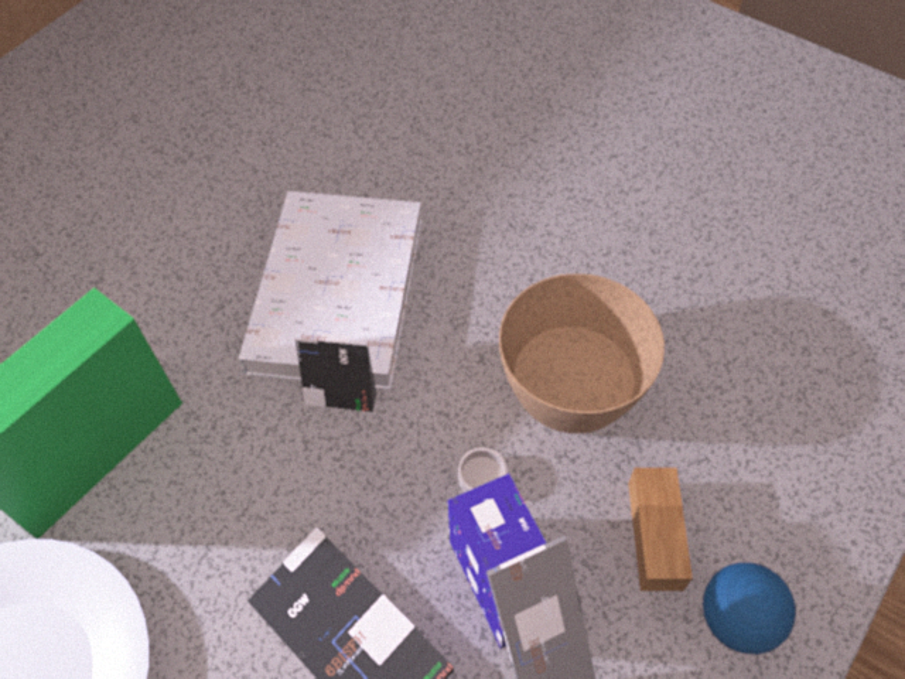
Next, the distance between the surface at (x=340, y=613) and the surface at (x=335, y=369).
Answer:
20 centimeters
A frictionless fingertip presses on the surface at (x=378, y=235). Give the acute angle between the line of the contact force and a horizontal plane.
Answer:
90 degrees
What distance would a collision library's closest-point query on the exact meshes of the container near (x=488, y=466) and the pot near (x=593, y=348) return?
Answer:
5 centimeters
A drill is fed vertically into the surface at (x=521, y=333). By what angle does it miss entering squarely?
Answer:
75 degrees
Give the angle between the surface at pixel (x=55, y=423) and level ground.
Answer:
90 degrees
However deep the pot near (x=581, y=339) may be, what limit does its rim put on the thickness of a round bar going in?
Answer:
14 centimeters
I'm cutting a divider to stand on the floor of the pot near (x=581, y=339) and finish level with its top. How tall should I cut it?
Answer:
6 centimeters
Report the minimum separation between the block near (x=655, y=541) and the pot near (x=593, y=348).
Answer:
4 centimeters
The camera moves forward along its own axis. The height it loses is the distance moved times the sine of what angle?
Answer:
58 degrees
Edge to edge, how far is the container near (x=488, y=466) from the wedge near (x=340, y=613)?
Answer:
11 centimeters
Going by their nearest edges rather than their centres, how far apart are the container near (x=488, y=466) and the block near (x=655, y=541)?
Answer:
10 centimeters
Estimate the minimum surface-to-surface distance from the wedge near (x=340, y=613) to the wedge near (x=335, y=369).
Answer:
12 centimeters
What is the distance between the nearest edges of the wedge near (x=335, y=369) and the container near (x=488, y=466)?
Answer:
10 centimeters
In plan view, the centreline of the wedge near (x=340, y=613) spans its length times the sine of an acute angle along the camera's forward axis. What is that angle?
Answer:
45 degrees
